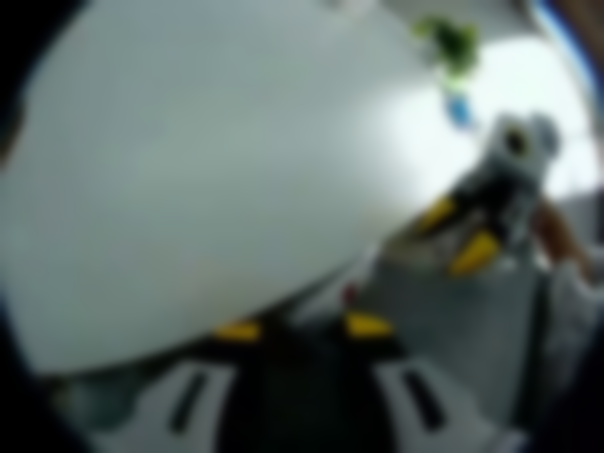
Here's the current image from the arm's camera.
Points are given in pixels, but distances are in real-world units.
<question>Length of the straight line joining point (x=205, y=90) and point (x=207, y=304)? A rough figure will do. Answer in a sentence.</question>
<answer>From point (x=205, y=90) to point (x=207, y=304) it is 11 cm.</answer>
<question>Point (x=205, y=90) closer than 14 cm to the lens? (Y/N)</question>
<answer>Y</answer>
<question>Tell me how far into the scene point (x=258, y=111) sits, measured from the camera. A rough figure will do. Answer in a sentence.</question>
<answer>Point (x=258, y=111) sits 10 cm from the camera.</answer>
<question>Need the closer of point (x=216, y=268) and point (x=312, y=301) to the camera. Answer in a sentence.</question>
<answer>Of point (x=312, y=301) and point (x=216, y=268), the one nearer the lens is point (x=216, y=268).</answer>
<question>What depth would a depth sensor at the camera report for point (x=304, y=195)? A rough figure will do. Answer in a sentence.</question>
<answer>From the look of it, point (x=304, y=195) is 11 cm from the camera.</answer>
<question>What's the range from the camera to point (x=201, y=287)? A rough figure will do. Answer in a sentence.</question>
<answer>Point (x=201, y=287) sits 8 cm from the camera.</answer>
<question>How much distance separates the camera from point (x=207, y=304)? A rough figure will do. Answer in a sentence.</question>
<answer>Relative to the camera, point (x=207, y=304) sits at a depth of 8 cm.</answer>
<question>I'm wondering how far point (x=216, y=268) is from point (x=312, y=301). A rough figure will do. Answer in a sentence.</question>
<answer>In the real scene, point (x=312, y=301) and point (x=216, y=268) are separated by 5 cm, point to point.</answer>
